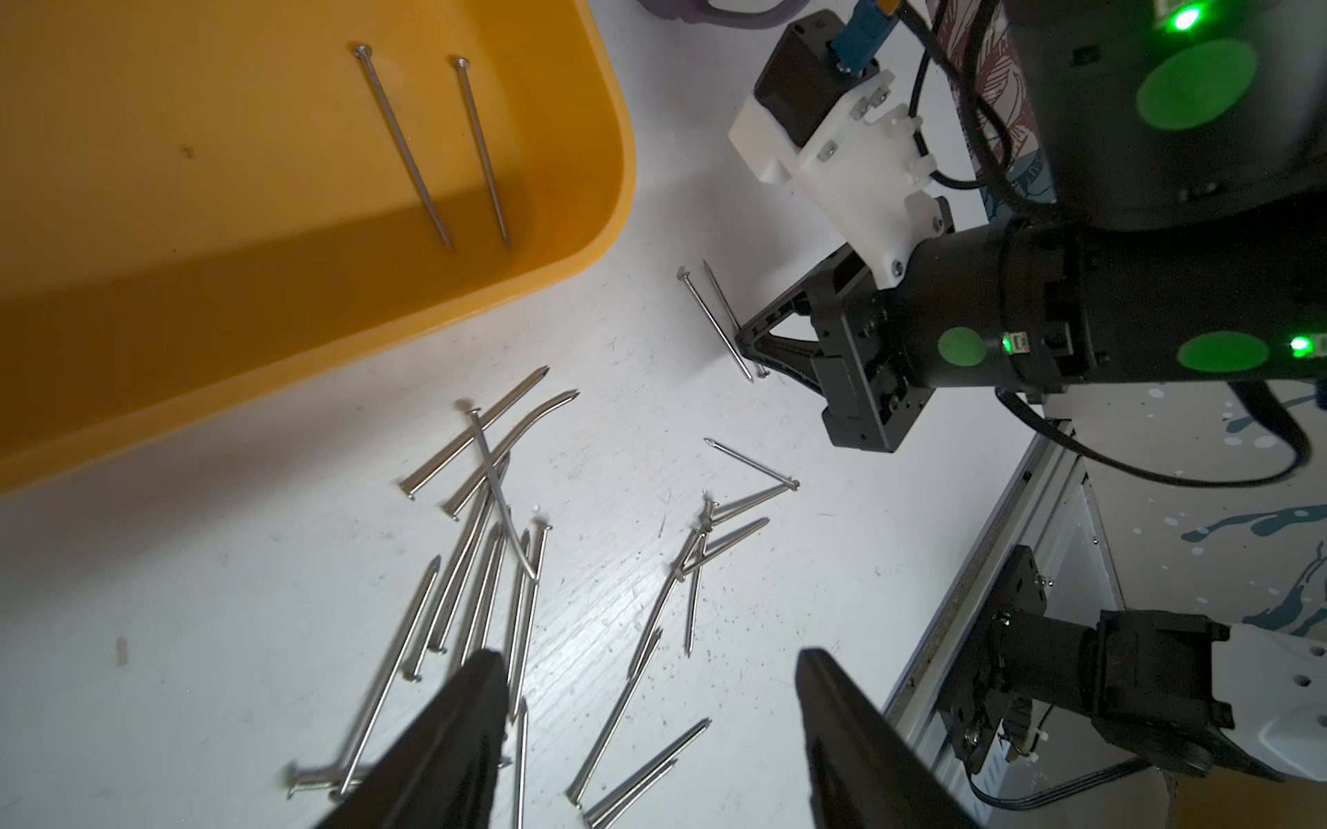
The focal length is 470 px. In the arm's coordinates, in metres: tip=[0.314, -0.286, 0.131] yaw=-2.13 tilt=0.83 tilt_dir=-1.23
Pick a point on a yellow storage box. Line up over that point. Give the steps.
Yellow storage box: pixel (215, 215)
Going straight down, the gripper lands at: (498, 575)
Error right in the picture ~ -0.097 m
Error up in the picture ~ 0.115 m
Picture right, in the arm's axes = (cos(yaw), sin(yaw)) = (cos(-2.13), sin(-2.13)) = (-0.531, -0.848)
Picture up, in the arm's axes = (-sin(yaw), cos(yaw)) = (0.848, -0.531)
Move = error right * picture right + error up * picture up = -0.097 * (-0.531, -0.848) + 0.115 * (0.848, -0.531) = (0.149, 0.021) m
New position = tip + move = (0.314, -0.286) + (0.149, 0.021) = (0.463, -0.265) m
Length of the move = sqrt(0.149**2 + 0.021**2) = 0.150 m
Lined up to begin with (within 0.02 m)? 0.150 >= 0.02, so no
